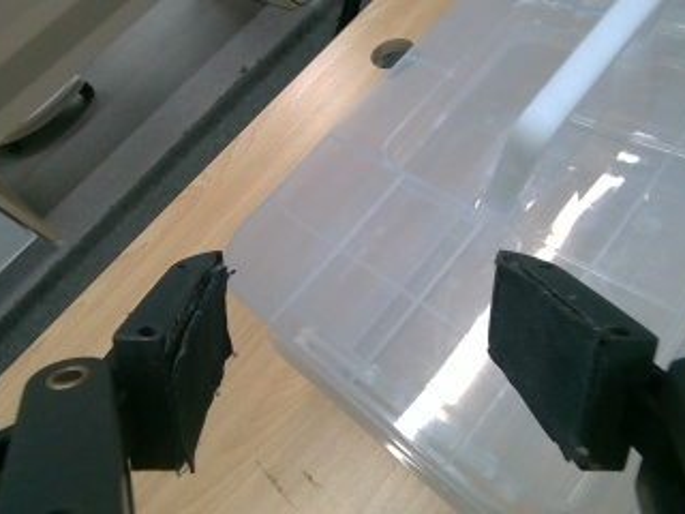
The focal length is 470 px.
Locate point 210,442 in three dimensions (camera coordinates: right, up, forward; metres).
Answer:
(-0.102, -0.143, 0.353)

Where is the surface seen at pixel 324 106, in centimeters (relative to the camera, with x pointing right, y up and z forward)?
(-2.1, 16.5, 50.6)

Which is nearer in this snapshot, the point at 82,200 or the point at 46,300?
the point at 46,300

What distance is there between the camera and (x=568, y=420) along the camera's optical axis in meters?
0.08

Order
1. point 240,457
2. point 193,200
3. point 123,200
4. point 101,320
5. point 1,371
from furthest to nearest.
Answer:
point 123,200, point 1,371, point 193,200, point 101,320, point 240,457

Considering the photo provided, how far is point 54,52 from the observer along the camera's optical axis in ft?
3.80

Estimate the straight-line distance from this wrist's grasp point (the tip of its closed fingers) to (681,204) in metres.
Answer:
0.28

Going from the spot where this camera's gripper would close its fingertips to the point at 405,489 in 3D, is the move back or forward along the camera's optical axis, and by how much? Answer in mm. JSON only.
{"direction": "forward", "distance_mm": 195}

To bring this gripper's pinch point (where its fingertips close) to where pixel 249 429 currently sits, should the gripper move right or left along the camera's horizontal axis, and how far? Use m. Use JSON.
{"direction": "left", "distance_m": 0.073}

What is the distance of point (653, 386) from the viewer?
0.07 metres

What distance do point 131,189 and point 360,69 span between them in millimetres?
1118

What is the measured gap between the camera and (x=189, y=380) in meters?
0.08

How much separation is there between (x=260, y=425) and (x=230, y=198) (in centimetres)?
23.1

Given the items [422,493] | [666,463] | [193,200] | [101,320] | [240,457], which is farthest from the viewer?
[193,200]

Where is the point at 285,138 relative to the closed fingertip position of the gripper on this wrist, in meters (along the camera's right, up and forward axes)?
(-0.063, 0.135, 0.383)

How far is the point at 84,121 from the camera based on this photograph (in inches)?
64.96

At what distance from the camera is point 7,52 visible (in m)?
1.08

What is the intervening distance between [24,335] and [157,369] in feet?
4.77

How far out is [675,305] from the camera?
0.906 feet

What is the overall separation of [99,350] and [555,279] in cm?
42.9

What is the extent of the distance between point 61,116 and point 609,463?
205.3cm

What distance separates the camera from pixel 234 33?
5.521 feet

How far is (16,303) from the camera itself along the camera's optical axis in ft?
4.23

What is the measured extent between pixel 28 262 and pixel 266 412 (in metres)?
1.30

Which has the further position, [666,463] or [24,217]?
[24,217]

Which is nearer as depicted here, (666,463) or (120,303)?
(666,463)

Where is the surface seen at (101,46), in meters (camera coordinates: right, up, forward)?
(-0.670, 0.587, 1.239)
